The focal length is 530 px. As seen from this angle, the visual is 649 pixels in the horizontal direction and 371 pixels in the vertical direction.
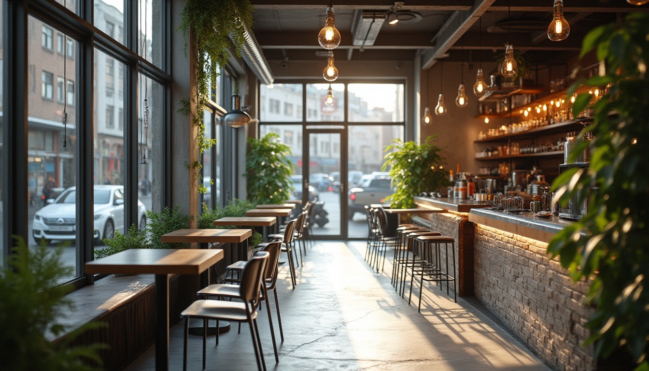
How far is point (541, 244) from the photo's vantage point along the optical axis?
3.88 m

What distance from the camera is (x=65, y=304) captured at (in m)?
2.18

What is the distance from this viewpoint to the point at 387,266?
7.99 m

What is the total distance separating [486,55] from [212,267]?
7330 millimetres

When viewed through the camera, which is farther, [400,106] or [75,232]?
[400,106]

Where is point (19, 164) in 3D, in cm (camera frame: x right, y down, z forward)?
(-186, -13, 323)

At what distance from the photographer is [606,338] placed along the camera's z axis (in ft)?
5.87

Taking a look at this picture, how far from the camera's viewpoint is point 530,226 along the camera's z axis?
3867mm

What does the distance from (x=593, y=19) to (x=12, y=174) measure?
7836 millimetres

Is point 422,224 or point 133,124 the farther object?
point 422,224

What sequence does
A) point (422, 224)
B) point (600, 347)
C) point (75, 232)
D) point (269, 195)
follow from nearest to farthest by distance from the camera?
1. point (600, 347)
2. point (75, 232)
3. point (422, 224)
4. point (269, 195)

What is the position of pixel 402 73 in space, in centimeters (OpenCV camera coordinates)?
(162, -234, 1110)

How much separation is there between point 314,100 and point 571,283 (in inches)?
342

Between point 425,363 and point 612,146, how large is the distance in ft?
7.75

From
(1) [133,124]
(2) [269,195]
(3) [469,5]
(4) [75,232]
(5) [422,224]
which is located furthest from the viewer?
(2) [269,195]

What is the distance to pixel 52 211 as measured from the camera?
147 inches

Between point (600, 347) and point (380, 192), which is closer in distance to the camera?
point (600, 347)

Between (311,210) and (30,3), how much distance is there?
7.17 meters

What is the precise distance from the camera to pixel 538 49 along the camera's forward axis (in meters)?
8.85

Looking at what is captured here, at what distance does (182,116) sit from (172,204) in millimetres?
1000

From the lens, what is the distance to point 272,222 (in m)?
6.23

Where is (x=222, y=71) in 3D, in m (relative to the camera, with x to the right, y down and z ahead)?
(-1.78, -1.99, 9.21)

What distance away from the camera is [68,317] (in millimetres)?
3033
